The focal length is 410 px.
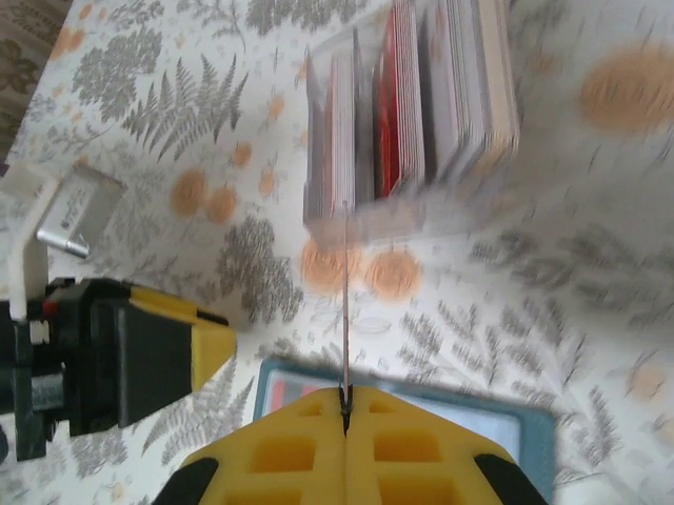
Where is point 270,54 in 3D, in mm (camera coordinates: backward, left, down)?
(-315, 54, -153)

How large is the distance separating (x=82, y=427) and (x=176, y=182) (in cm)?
20.1

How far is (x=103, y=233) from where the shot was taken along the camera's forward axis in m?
0.370

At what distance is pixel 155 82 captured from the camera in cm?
38.4

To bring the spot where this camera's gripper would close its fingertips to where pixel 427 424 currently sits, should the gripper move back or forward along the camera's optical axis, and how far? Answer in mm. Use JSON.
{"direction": "back", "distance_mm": 22}

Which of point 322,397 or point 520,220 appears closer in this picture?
point 322,397

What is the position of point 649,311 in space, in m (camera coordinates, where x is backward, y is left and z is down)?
(-0.168, -0.128, 0.025)

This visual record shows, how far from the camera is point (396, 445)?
0.231 feet

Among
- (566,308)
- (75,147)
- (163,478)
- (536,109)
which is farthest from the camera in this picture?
(75,147)

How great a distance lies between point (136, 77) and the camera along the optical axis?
1.321ft

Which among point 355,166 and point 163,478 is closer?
point 355,166

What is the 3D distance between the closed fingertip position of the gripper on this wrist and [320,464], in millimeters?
33

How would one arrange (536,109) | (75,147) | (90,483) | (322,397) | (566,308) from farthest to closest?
(75,147), (90,483), (536,109), (566,308), (322,397)

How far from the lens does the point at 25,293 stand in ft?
0.608

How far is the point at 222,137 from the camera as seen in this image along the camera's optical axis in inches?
12.58

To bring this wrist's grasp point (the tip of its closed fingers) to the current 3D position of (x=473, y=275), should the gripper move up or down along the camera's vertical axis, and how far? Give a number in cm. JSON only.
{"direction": "up", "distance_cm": 2.4}

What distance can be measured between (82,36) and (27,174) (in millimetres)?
385

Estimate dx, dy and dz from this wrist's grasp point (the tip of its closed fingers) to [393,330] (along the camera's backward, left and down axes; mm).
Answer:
(-126, -27, 6)

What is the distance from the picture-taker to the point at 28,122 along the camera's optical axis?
502 mm

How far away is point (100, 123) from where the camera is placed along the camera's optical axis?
41.6 centimetres

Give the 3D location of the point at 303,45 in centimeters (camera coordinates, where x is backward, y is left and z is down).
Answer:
(-29.9, 2.7, -15.1)

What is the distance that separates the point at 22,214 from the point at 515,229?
0.511 meters

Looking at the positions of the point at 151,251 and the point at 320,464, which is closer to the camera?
the point at 320,464

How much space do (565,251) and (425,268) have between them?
6.6 centimetres

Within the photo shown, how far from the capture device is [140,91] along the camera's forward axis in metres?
0.393

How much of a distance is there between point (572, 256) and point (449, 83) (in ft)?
0.321

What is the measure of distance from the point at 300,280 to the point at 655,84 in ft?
0.670
